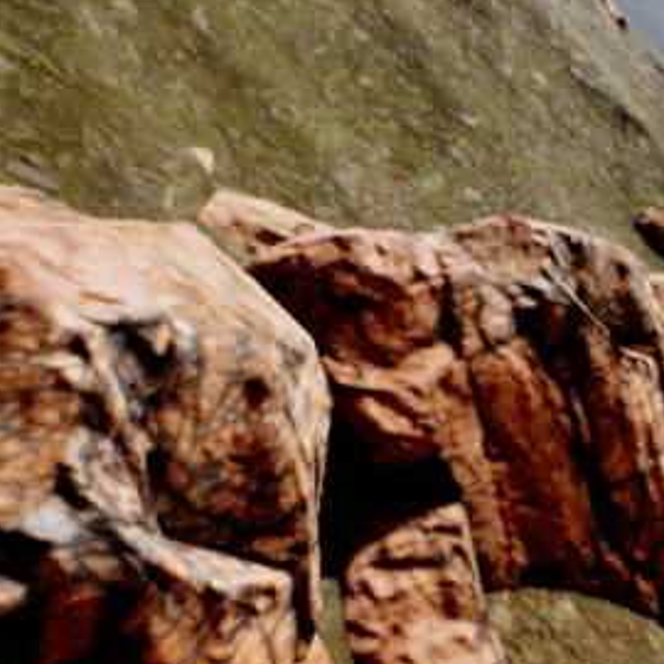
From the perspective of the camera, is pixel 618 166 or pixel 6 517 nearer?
pixel 6 517

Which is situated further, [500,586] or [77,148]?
[77,148]

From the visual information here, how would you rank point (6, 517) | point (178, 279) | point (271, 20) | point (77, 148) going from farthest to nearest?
point (271, 20), point (77, 148), point (178, 279), point (6, 517)

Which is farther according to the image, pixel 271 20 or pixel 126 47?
pixel 271 20

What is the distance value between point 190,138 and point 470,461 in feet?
50.1

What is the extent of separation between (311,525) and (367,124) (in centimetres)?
2480

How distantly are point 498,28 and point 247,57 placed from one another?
1089 inches

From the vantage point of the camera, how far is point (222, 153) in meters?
29.5

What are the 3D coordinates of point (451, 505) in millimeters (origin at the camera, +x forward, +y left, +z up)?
(20522, -3222, -4611)

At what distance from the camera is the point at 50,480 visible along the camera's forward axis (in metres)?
12.0

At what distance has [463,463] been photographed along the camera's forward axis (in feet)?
68.4

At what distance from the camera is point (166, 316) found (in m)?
14.7

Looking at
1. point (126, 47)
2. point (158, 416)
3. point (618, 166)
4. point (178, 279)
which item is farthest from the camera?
point (618, 166)

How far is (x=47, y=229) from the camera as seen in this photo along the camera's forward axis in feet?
50.8

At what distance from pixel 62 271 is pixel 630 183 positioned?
45254mm

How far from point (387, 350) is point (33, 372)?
10.9 m

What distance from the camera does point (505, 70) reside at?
5194 centimetres

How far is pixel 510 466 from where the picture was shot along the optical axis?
853 inches

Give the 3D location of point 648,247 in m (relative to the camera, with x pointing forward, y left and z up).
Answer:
(46.31, -19.62, 5.37)

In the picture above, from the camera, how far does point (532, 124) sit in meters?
48.6

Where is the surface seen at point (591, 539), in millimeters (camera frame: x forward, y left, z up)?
(22484, -7856, -6305)

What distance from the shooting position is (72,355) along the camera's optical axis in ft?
42.4

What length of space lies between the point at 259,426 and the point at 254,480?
3.33 feet
